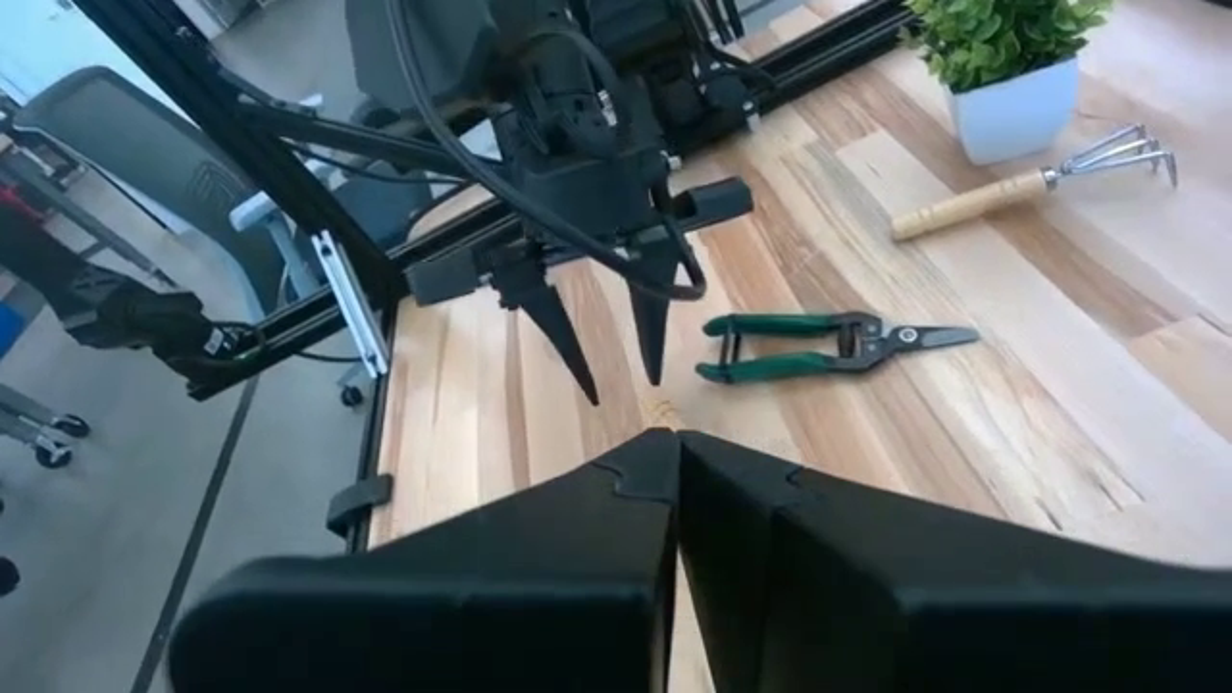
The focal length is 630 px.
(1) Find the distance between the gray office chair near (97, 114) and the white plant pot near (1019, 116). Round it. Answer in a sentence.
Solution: I'd say 1.80 m.
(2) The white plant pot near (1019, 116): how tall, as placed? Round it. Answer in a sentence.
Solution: It's 0.06 m tall.
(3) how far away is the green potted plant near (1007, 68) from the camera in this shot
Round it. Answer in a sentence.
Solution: It's roughly 0.38 m from the lens.
